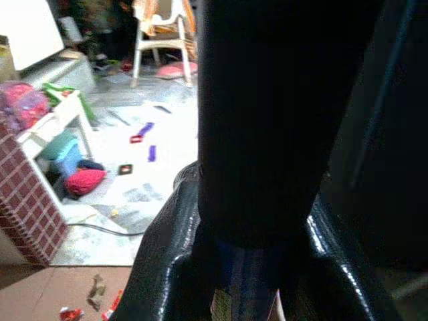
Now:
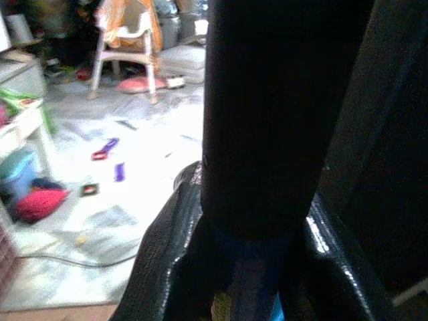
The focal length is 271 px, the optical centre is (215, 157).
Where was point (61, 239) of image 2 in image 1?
[99, 211]
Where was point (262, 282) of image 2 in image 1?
on the gripper
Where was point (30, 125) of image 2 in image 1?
[70, 113]
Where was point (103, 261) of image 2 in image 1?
[133, 231]
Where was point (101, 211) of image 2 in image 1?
[134, 188]
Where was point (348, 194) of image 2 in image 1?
[355, 165]
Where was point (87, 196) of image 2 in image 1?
[123, 175]
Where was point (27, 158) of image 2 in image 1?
[73, 142]
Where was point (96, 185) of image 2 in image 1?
[131, 165]
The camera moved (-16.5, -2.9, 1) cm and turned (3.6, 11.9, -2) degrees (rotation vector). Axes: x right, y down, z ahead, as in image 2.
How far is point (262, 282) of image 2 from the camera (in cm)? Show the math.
Match in image 1: it moves with the camera, so can't triangulate
Depth: about 6.8 cm
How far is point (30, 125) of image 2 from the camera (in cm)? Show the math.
Match in image 1: (70, 113)
Lens distortion: small
With the camera's turn undone = (70, 113) rotated by (-3.6, -11.9, 2) degrees = (-9, 118)
Shift in x = -9 - 30 = -39 px
Pixels from centre = -9 - 215 = -224 px
Depth = (focal length * move right - pixels from centre * move ahead) / shift = (271 * (-16.5) - (-224) * 1) / (-39) = (-4471.5 - (-224)) / (-39) = -4247.5 / (-39) = 108.9 cm
